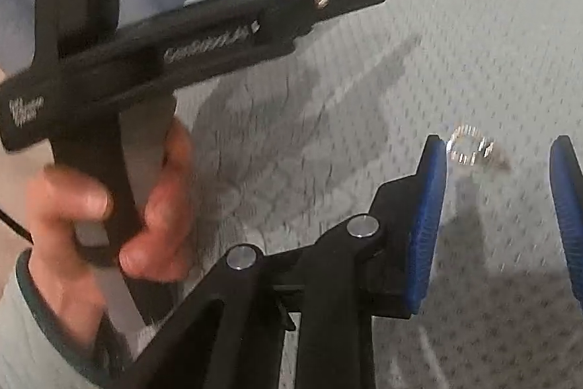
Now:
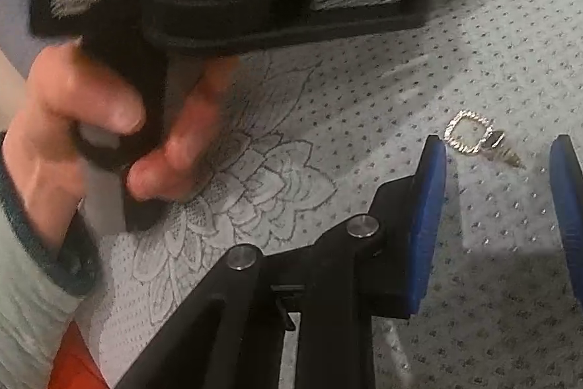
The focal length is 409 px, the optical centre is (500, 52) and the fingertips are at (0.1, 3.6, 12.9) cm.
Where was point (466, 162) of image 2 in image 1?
[463, 172]
